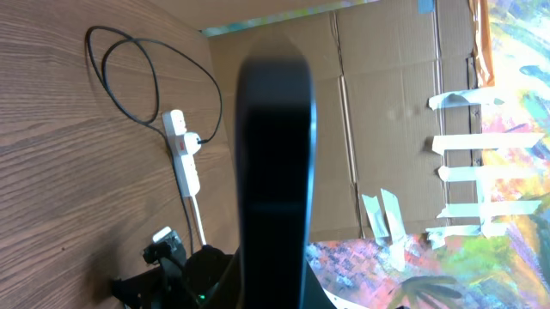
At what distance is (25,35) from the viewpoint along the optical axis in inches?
13.78

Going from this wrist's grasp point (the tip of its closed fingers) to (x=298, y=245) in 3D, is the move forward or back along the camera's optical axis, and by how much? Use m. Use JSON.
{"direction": "back", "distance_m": 0.035}

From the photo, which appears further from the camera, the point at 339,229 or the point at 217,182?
the point at 339,229

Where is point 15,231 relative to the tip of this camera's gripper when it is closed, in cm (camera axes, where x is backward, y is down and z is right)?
(-21.2, 5.1, -28.8)

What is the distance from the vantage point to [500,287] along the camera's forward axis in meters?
1.026

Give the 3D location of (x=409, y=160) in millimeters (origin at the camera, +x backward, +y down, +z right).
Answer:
(-975, 21, 469)

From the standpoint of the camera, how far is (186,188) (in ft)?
2.166

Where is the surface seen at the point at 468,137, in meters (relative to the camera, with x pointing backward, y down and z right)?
(-0.934, -0.058, 0.652)

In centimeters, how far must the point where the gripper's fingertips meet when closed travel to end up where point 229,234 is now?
87.5

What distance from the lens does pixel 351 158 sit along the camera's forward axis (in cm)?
100.1

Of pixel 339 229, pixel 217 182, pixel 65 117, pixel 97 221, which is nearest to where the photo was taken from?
pixel 65 117

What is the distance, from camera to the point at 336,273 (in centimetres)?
110.4

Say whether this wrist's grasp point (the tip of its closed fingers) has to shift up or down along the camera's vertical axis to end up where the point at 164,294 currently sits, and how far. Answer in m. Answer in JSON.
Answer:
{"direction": "down", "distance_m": 0.159}

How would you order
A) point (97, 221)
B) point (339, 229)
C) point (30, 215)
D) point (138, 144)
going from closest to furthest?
point (30, 215)
point (97, 221)
point (138, 144)
point (339, 229)

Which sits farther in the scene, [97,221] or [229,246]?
[229,246]

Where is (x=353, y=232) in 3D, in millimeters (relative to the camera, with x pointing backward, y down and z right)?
(-1056, 293, 295)

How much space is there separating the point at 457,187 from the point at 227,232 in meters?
0.810

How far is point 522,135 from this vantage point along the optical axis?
0.911 meters

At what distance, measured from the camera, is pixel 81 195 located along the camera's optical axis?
395mm

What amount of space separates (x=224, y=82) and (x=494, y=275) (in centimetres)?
122.2

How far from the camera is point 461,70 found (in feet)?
2.943

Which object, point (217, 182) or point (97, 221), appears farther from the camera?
point (217, 182)

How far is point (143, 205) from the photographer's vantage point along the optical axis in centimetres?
52.7

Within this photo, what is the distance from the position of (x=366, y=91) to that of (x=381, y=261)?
645mm

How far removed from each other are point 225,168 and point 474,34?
36.05 inches

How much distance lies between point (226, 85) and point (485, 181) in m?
0.973

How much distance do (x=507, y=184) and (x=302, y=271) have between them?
3.899 ft
